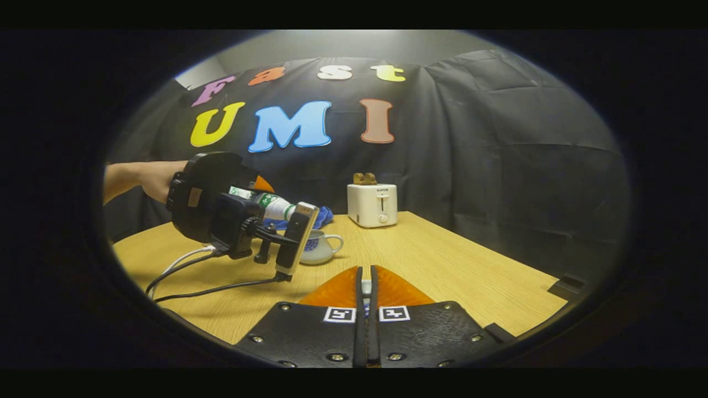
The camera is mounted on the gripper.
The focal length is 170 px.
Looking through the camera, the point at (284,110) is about 56cm away.
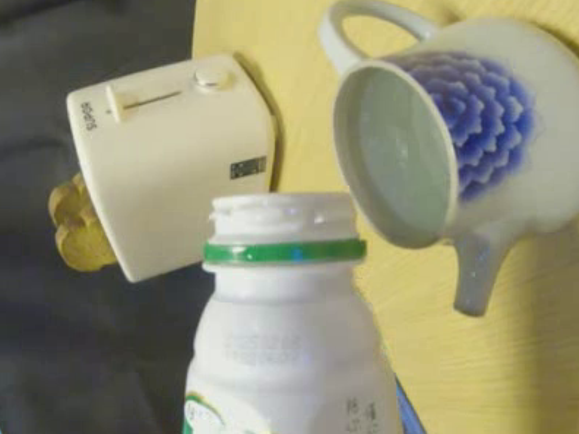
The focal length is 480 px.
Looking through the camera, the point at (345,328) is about 10cm away.
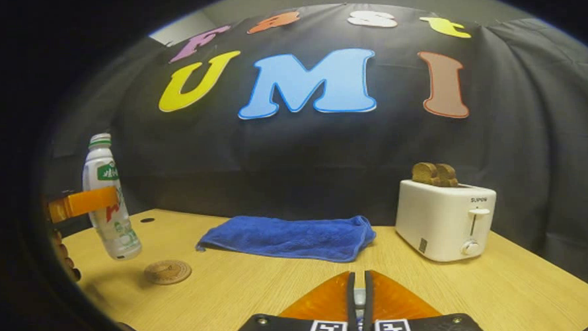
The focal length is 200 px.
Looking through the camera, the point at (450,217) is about 25cm away.
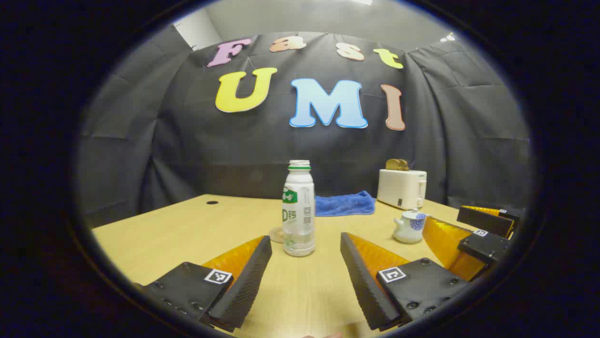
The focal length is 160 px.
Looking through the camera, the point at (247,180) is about 72cm away.
